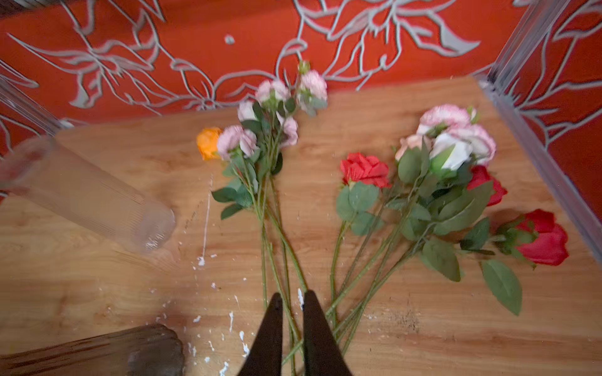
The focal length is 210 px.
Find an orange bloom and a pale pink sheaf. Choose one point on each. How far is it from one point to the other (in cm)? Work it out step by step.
Orange bloom: pixel (208, 137), depth ≈ 42.5 cm
Pale pink sheaf: pixel (448, 114), depth ≈ 34.6 cm
Difference across the image ≈ 42.7 cm
Depth difference = 42.5 − 34.6 = 7.9 cm
Total distance = √(difference across the image² + depth difference²) = √(42.7² + 7.9²) = 43.4 cm
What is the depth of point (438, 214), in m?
0.27
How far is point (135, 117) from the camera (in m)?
0.60
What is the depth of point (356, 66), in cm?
47.6
